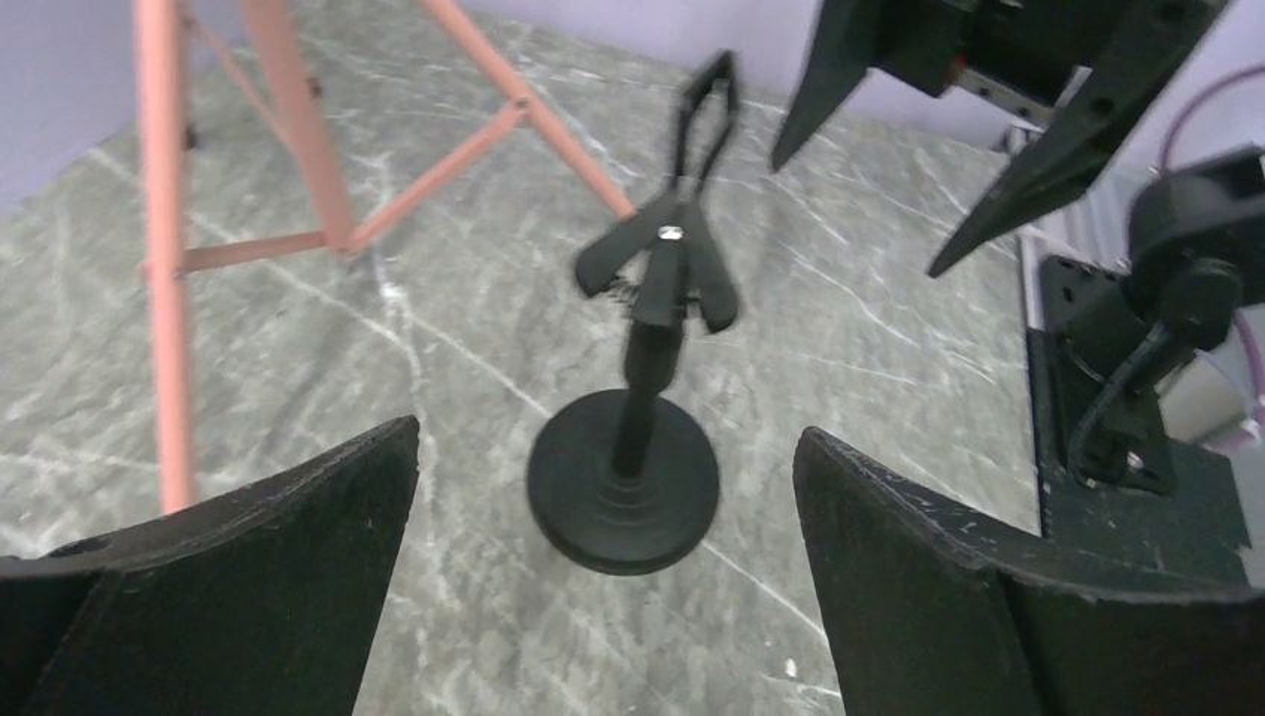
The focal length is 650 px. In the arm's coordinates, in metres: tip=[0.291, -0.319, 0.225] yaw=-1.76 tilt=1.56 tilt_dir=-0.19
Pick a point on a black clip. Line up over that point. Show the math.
Black clip: pixel (666, 230)
Going straight down, the gripper lands at: (589, 661)
Gap right in the image ≈ 0.015 m
Gap up in the image ≈ 0.064 m
Image right, in the arm's axes = (cos(yaw), sin(yaw)) = (cos(-1.76), sin(-1.76)) = (-0.188, -0.982)
Image up, in the arm's axes = (-sin(yaw), cos(yaw)) = (0.982, -0.188)
Move = gap right × image right + gap up × image up = 0.015 × (-0.188, -0.982) + 0.064 × (0.982, -0.188) = (0.060, -0.027) m
Goal = tip + move = (0.291, -0.319) + (0.060, -0.027) = (0.351, -0.346) m
Length of the move = √(0.060² + (-0.027)²) = 0.066 m
Already lined up (within 0.02 m)? 0.066 ≥ 0.02, so no
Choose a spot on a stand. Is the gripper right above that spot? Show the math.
Stand: pixel (169, 299)
Going straight down, the gripper lands at: (589, 661)
Gap right in the image ≈ -0.178 m
Gap up in the image ≈ 0.100 m
Image right, in the arm's axes = (cos(yaw), sin(yaw)) = (cos(-1.76), sin(-1.76)) = (-0.188, -0.982)
Image up, in the arm's axes = (-sin(yaw), cos(yaw)) = (0.982, -0.188)
Move = gap right × image right + gap up × image up = -0.178 × (-0.188, -0.982) + 0.100 × (0.982, -0.188) = (0.132, 0.156) m
Goal = tip + move = (0.291, -0.319) + (0.132, 0.156) = (0.423, -0.163) m
Length of the move = √(0.132² + 0.156²) = 0.204 m
Lined up (within 0.02 m)? 0.204 ≥ 0.02, so no
